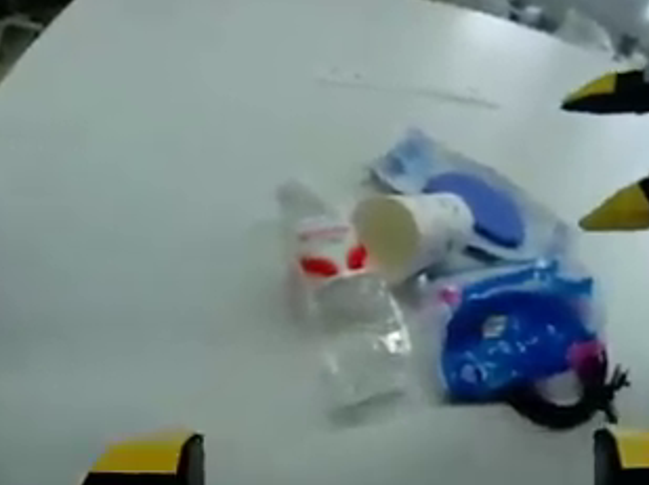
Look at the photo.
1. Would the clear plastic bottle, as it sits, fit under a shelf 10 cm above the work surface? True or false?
True
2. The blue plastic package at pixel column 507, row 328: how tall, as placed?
I'd say 5.6 cm.
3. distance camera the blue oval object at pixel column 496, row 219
Its depth is about 43.4 cm.
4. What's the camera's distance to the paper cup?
The camera is 31.0 cm from the paper cup.
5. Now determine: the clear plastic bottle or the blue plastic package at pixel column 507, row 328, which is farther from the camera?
The blue plastic package is more distant.
